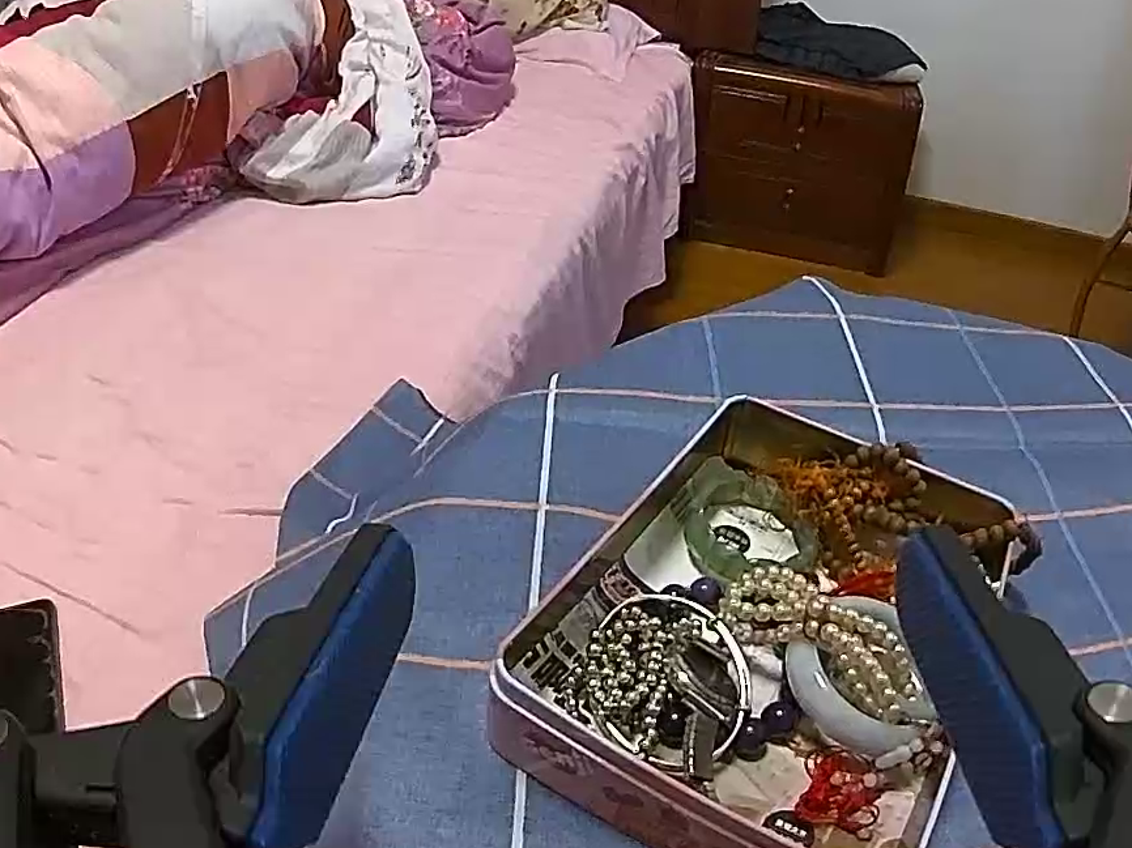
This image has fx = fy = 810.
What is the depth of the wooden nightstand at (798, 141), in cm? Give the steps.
True size ≈ 45.4 cm
Opposite edges: (780, 256), (810, 72)
Size in pixels = √((810 − 780)² + (256 − 72)²) = 186 px
Distance from the camera = focal length × true size / size in pixels = 810 × 45.4 / 186 = 197.7 cm
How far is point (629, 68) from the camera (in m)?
1.678
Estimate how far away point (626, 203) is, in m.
1.251
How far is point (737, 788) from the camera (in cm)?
25.1
